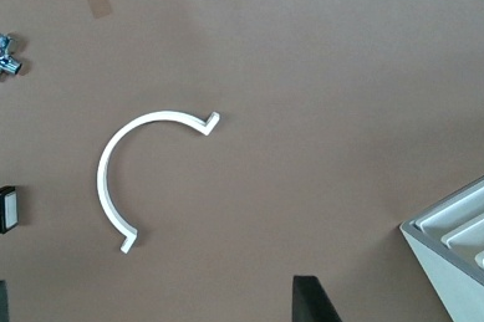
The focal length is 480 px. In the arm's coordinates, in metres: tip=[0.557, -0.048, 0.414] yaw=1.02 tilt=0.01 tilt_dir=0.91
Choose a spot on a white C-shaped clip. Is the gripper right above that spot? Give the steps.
White C-shaped clip: at (161, 116)
Going straight down, the gripper lands at: (170, 126)
Gap right in the picture ≈ -0.011 m
Gap up in the picture ≈ 0.014 m
Picture right, in the arm's axes = (cos(yaw), sin(yaw)) = (cos(1.02), sin(1.02)) = (0.523, 0.852)
Picture up, in the arm's axes = (-sin(yaw), cos(yaw)) = (-0.852, 0.523)
Move = gap right · picture right + gap up · picture up = -0.011 · (0.523, 0.852) + 0.014 · (-0.852, 0.523) = (-0.018, -0.002) m
New position = tip + move = (0.557, -0.048) + (-0.018, -0.002) = (0.539, -0.050) m
Distance to move = √((-0.018)² + (-0.002)²) = 0.018 m
Lined up (within 0.02 m)? 0.018 < 0.02, so yes
